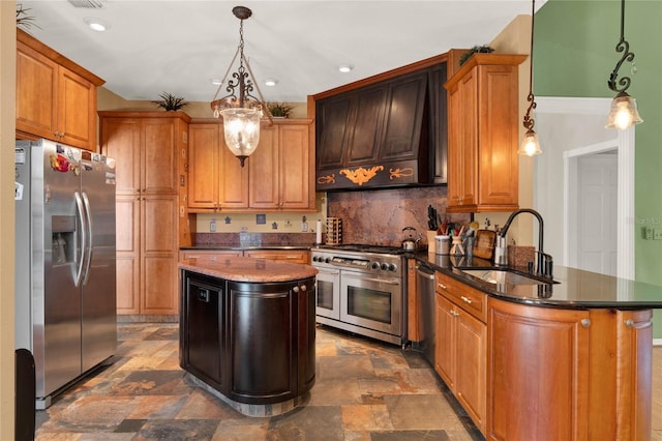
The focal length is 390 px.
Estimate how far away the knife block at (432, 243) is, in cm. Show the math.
Opposite edges: (432, 230), (429, 254)
Real span ~ 25.2 cm
Span in pixels = sqrt((432 - 429)**2 + (254 - 230)**2) = 24 px
Depth = focal length * real span / span in pixels = 390 * 25.2 / 24 = 409.5 cm
